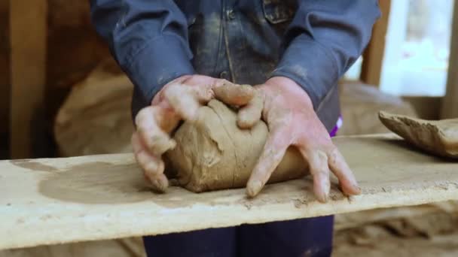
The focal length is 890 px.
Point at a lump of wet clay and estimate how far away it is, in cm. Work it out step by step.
Location: (223, 152)
Opposite edges: (166, 152), (306, 163)
Size in the image = sqrt((306 - 166)^2 + (163 - 152)^2) = 140 px
Actual size: about 21.0 cm
Depth = focal length * actual size / size in the image = 890 * 21.0 / 140 = 133.5 cm
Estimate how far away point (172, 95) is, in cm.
129.8
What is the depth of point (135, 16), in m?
1.49
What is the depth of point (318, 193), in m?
1.30
